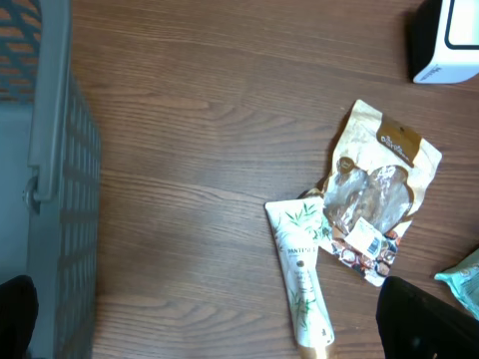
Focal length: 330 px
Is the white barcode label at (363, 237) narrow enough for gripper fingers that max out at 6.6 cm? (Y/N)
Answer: Y
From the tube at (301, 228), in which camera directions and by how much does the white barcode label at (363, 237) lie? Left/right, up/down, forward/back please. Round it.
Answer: Right 9 cm, then down 1 cm, then forward 1 cm
